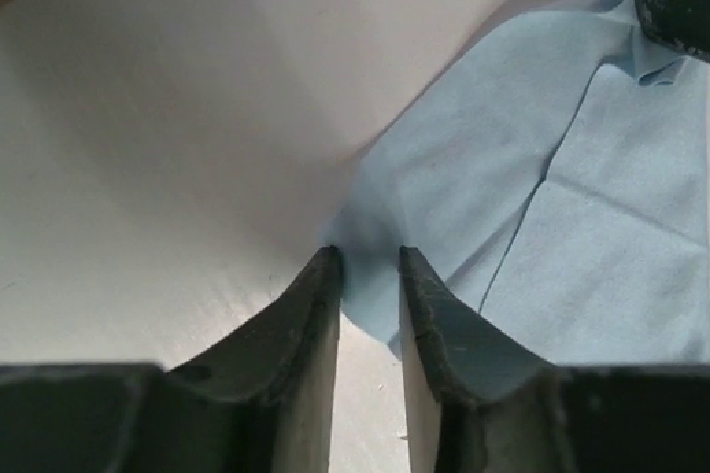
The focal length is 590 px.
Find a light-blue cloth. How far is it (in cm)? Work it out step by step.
Pixel: (531, 174)
Edge pixels: (354, 182), (706, 174)
Apparent size = √((706 − 354)² + (182 − 174)²) = 352 px
Actual size ≈ 9.3 cm
Distance = focal length × actual size / apparent size = 590 × 9.3 / 352 = 15.6 cm
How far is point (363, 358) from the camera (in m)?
0.162
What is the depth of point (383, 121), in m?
0.143
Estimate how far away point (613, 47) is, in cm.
14.2
